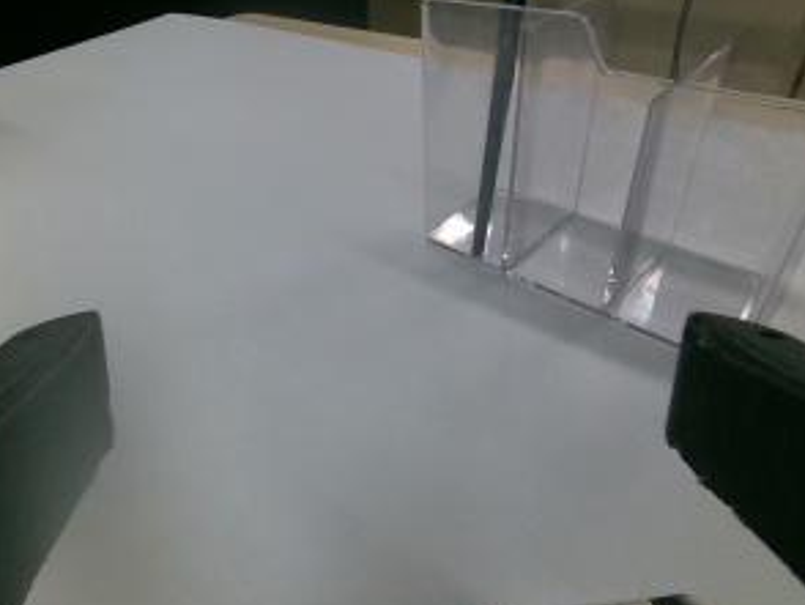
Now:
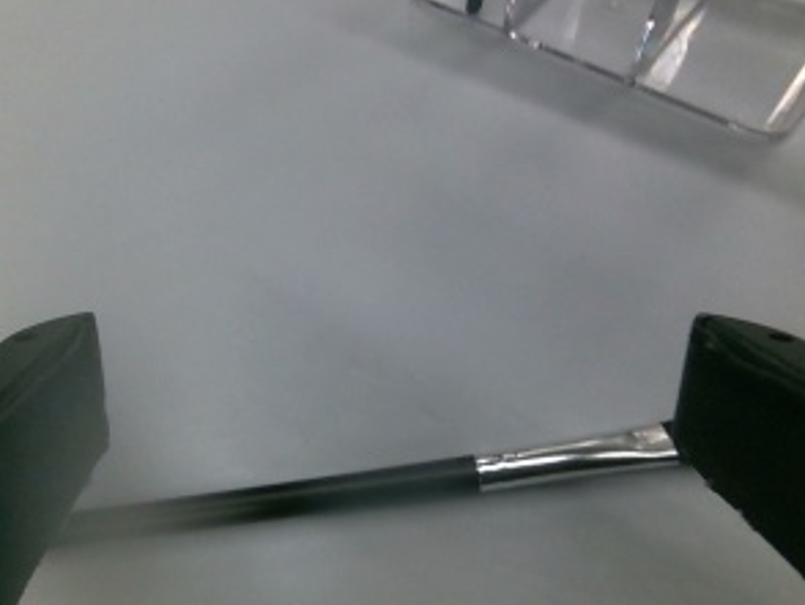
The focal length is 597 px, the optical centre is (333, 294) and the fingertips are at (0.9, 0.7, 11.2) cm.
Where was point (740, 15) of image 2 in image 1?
[689, 272]
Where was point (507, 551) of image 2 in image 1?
out of view
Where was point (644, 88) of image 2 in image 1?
[618, 320]
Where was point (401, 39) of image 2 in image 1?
[417, 271]
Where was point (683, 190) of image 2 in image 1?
[657, 401]
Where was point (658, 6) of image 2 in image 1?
[617, 259]
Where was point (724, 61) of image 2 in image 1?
[682, 305]
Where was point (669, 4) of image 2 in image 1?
[627, 258]
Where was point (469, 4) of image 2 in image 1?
[474, 249]
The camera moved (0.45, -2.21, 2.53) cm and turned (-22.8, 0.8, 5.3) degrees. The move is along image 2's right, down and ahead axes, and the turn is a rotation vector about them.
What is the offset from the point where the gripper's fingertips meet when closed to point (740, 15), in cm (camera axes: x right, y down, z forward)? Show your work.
In image 1: (689, 272)
Lens distortion: small
Corrected for the turn = (689, 272) rotated by (22.8, -0.8, -5.3) degrees = (702, -20)
Disparity in x = 702 − 740 = -38 px
Pixels from centre = 702 − 333 = 369 px
Depth = (focal length × move right − pixels from centre × move ahead) / disparity = (597 × 0.45 − 369 × 2.53) / (-38) = (268.65 − 933.57) / (-38) = -664.92 / (-38) = 17.5 cm
Right of the camera ≈ 12.1 cm
Down from the camera ≈ -8.3 cm
Offset = (right, down, depth) − fingertips = (12.1, -8.3, 17.5) − (0.9, 0.7, 11.2) = (11.2, -9.0, 6.3) cm
Between the fingers? no
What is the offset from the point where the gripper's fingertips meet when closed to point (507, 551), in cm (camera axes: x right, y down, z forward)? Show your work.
In image 1: out of view, so can't triangulate
Depth by eye ≈ 11.8 cm
Right of the camera = (x − centre x) × depth / focal length = (507 − 333) × 11.8 / 597 = 3.4 cm
Down from the camera = (y − centre y) × depth / focal length = (551 − 294) × 11.8 / 597 = 5.1 cm
Offset = (right, down, depth) − fingertips = (3.4, 5.1, 11.8) − (0.9, 0.7, 11.2) = (2.5, 4.4, 0.6) cm
Between the fingers? no
